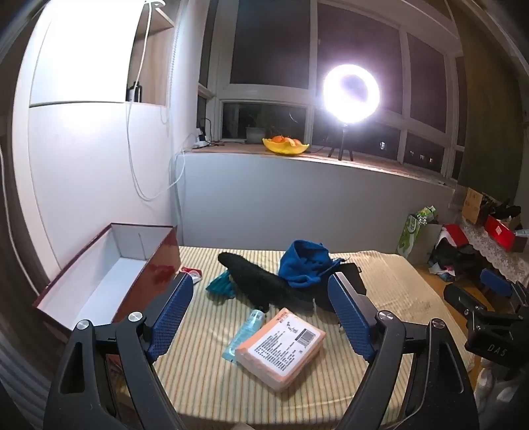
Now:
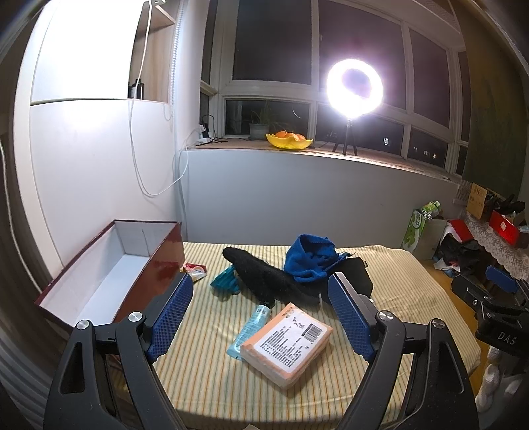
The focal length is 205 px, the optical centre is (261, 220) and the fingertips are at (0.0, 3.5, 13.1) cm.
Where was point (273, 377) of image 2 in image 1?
[268, 381]
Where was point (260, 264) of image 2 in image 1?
[255, 269]
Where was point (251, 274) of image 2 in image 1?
[246, 279]
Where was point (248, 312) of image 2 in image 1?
[243, 316]
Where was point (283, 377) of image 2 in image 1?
[277, 381]
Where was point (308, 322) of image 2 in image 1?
[302, 327]
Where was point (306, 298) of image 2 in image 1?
[301, 303]
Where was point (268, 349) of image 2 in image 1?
[262, 353]
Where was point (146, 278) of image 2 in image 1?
[143, 281]
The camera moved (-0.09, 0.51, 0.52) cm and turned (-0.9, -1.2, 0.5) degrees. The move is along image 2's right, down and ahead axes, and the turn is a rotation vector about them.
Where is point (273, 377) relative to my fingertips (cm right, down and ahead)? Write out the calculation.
Same point in image 1: (268, 381)
Lens distortion: too large to triangulate
Depth ~ 20.5 cm
Right of the camera ~ 1.6 cm
Down from the camera ~ 20.2 cm
Offset = (right, down, depth) - fingertips = (1.6, 20.2, 20.5) - (0.0, 3.5, 13.1) = (1.6, 16.7, 7.4) cm
Would the fingertips close on that exact spot? no
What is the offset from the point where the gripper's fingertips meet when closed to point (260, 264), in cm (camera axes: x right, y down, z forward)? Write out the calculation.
Same point in image 1: (255, 269)
Lens distortion: small
Without the rotation = (255, 269) rotated by (0.9, 1.2, -0.5) degrees = (260, 266)
Disparity in y = 266 - 264 = 2 px, too small to triangulate
Depth ~ 38.6 cm
Right of the camera = (x - centre x) * depth / focal length = (260 - 261) * 38.6 / 205 = -0.2 cm
Down from the camera = (y - centre y) * depth / focal length = (264 - 220) * 38.6 / 205 = 8.3 cm
Offset = (right, down, depth) - fingertips = (-0.2, 8.3, 38.6) - (0.0, 3.5, 13.1) = (-0.2, 4.8, 25.5) cm
Would the fingertips close on that exact spot? no
